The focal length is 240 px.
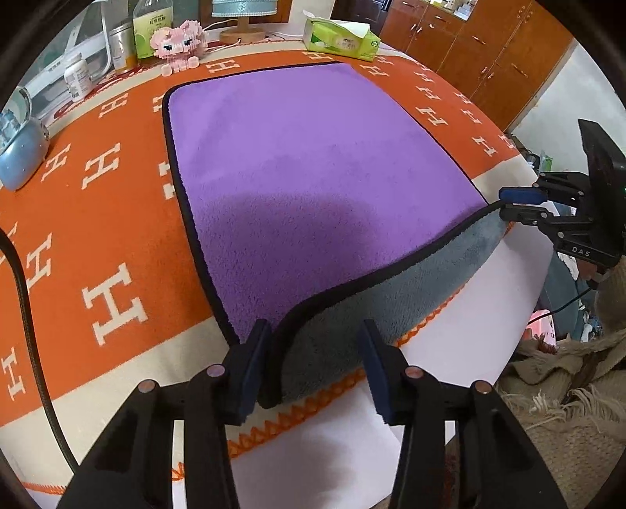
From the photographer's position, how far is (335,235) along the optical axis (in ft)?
0.53

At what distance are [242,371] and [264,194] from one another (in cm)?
12.1

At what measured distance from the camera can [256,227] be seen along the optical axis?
0.15 m

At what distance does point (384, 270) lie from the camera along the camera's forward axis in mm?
149

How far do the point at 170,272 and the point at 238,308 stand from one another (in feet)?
0.17

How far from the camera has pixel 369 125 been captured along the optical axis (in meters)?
0.22

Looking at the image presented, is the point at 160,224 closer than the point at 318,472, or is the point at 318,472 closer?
the point at 318,472

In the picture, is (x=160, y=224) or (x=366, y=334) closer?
(x=366, y=334)

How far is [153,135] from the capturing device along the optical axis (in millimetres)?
175

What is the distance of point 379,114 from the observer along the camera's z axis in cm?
23.7

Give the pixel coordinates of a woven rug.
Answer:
[566,390]

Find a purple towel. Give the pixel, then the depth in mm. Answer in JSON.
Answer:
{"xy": [305, 164], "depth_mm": 181}

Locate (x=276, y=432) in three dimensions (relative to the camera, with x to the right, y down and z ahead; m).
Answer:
(-0.020, 0.094, 0.111)

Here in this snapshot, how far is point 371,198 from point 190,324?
0.16m

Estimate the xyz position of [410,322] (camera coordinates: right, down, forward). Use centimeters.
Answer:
(6.3, 3.6, 14.1)

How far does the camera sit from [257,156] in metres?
0.17

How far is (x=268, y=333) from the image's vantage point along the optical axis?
110 millimetres

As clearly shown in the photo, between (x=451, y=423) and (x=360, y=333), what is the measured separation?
115 mm

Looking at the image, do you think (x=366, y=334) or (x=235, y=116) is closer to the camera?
(x=366, y=334)
